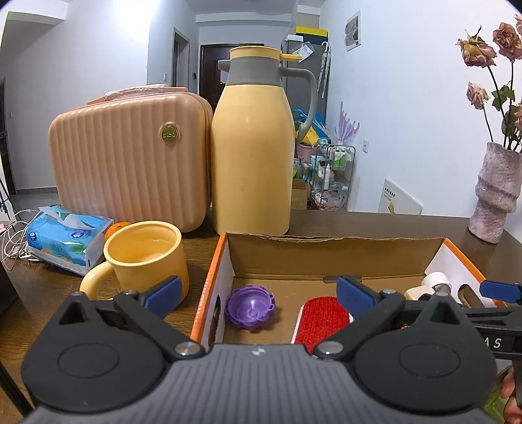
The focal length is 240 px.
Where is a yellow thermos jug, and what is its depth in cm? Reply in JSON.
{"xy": [253, 122], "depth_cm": 33.1}
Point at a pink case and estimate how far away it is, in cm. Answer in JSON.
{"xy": [115, 167], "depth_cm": 33.5}
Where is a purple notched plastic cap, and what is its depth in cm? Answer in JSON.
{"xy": [251, 307], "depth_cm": 25.1}
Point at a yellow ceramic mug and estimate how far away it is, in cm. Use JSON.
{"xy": [144, 253], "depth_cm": 29.5}
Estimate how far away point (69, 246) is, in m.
0.26
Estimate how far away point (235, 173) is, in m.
0.36
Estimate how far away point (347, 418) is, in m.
0.03
